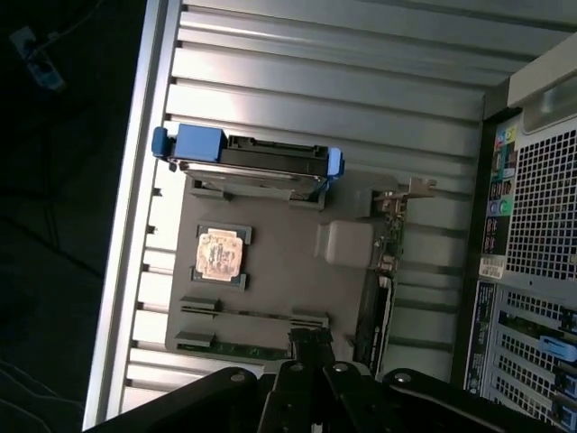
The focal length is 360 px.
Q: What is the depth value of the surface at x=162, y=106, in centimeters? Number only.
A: 37.3
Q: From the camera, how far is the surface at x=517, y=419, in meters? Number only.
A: 0.079
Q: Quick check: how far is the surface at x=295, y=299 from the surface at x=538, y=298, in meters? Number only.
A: 0.215
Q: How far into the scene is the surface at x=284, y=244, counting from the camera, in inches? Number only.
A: 14.3
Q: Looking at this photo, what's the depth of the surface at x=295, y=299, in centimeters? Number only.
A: 36.1
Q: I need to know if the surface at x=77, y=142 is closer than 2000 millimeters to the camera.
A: yes
